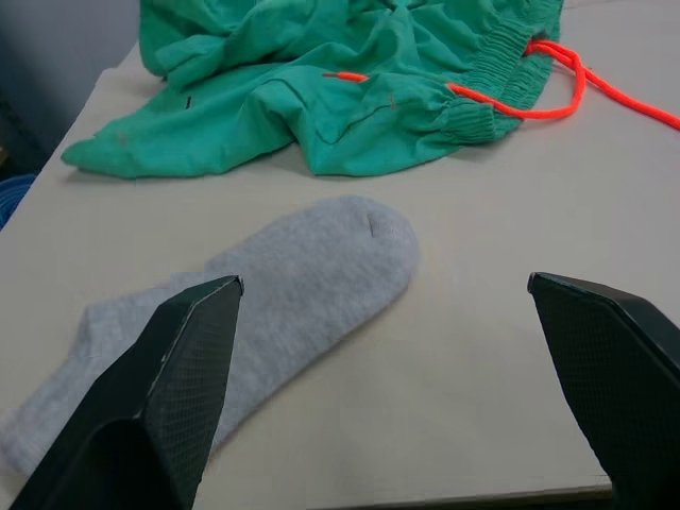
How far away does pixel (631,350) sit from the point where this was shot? 6.6 centimeters
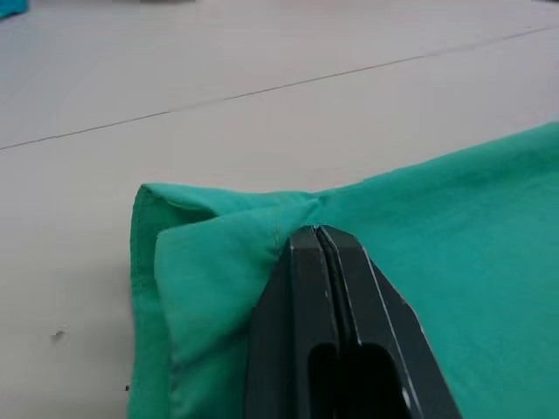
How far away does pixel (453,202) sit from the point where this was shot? 11.3 centimeters
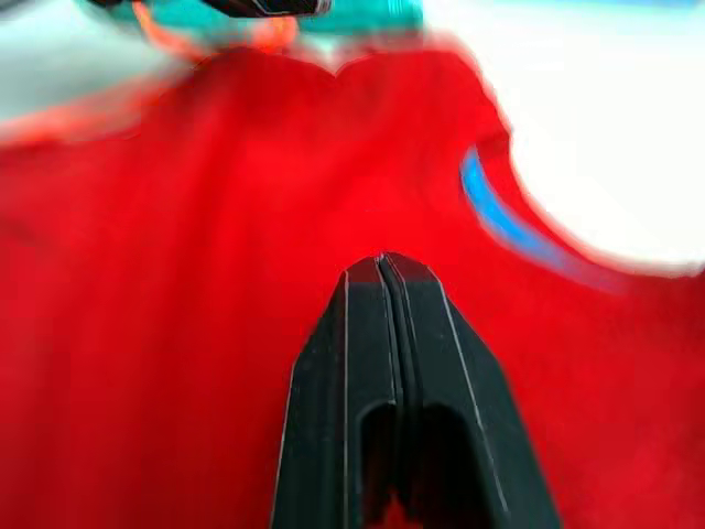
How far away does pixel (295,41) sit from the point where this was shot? 22.0 centimeters
